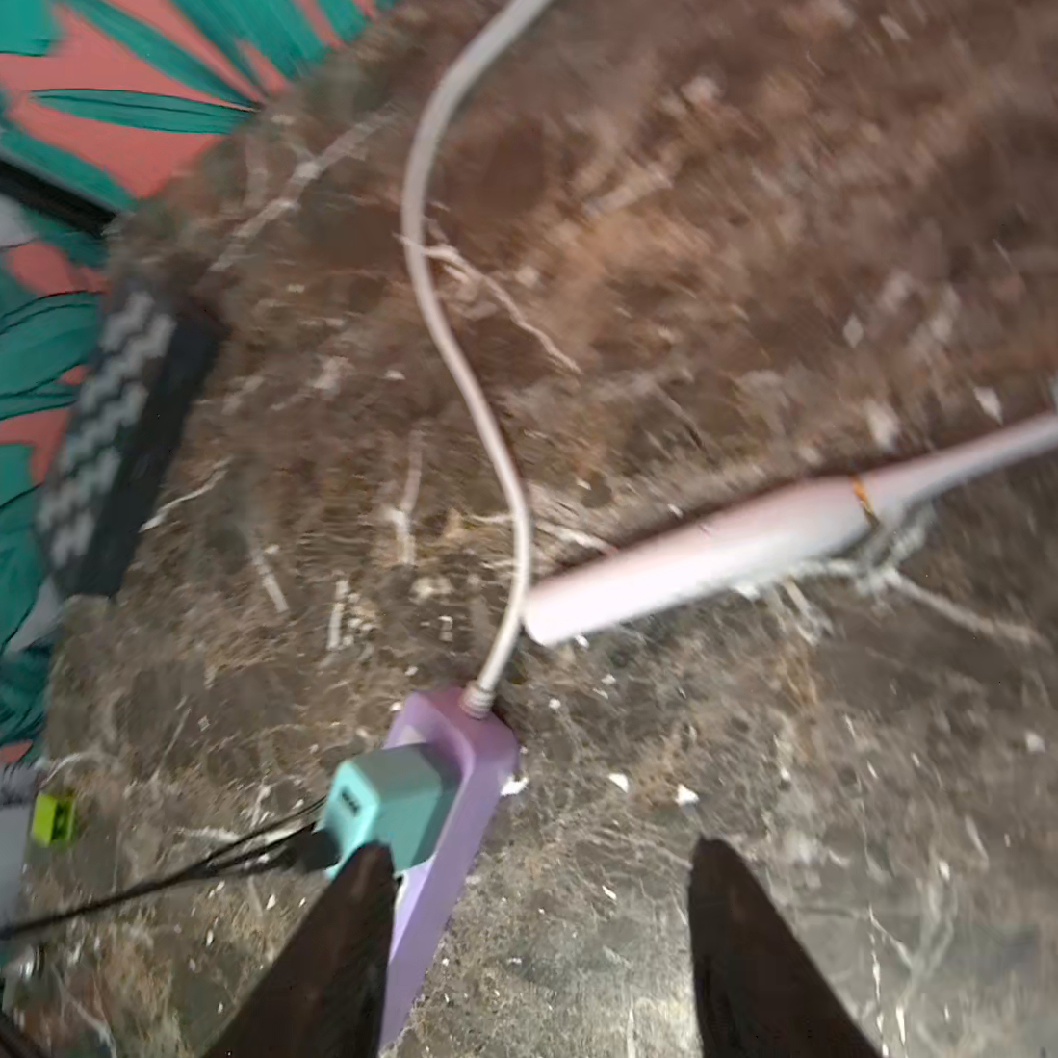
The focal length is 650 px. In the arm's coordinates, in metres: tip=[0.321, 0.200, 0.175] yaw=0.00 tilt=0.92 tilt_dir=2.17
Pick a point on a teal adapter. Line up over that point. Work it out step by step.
Teal adapter: pixel (391, 787)
Where the gripper would land: (818, 767)
Error right in the image ≈ -0.134 m
Error up in the image ≈ -0.012 m
Image right, in the arm's axes = (cos(yaw), sin(yaw)) = (cos(0.00), sin(0.00)) = (1.000, 0.000)
Image up, in the arm's axes = (-sin(yaw), cos(yaw)) = (0.000, 1.000)
Move = error right · image right + error up · image up = -0.134 · (1.000, 0.000) + (-0.012) · (0.000, 1.000) = (-0.134, -0.012) m
Target = tip + move = (0.321, 0.200) + (-0.134, -0.012) = (0.187, 0.188) m
Distance to move = √((-0.134)² + (-0.012)²) = 0.135 m
Lined up before the move (within 0.02 m)? 0.135 ≥ 0.02, so no
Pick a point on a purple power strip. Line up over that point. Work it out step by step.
Purple power strip: pixel (475, 739)
Where the gripper would land: (818, 767)
Error right in the image ≈ -0.131 m
Error up in the image ≈ 0.002 m
Image right, in the arm's axes = (cos(yaw), sin(yaw)) = (cos(0.00), sin(0.00)) = (1.000, 0.000)
Image up, in the arm's axes = (-sin(yaw), cos(yaw)) = (0.000, 1.000)
Move = error right · image right + error up · image up = -0.131 · (1.000, 0.000) + 0.002 · (0.000, 1.000) = (-0.131, 0.002) m
Target = tip + move = (0.321, 0.200) + (-0.131, 0.002) = (0.190, 0.202) m
Distance to move = √((-0.131)² + 0.002²) = 0.131 m
Lined up before the move (within 0.02 m)? 0.131 ≥ 0.02, so no
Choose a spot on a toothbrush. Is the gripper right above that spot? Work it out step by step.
Toothbrush: pixel (808, 519)
Where the gripper would land: (818, 767)
Error right in the image ≈ 0.010 m
Error up in the image ≈ 0.074 m
Image right, in the arm's axes = (cos(yaw), sin(yaw)) = (cos(0.00), sin(0.00)) = (1.000, 0.000)
Image up, in the arm's axes = (-sin(yaw), cos(yaw)) = (0.000, 1.000)
Move = error right · image right + error up · image up = 0.010 · (1.000, 0.000) + 0.074 · (0.000, 1.000) = (0.010, 0.074) m
Target = tip + move = (0.321, 0.200) + (0.010, 0.074) = (0.331, 0.274) m
Distance to move = √(0.010² + 0.074²) = 0.075 m
Lined up (within 0.02 m)? 0.075 ≥ 0.02, so no
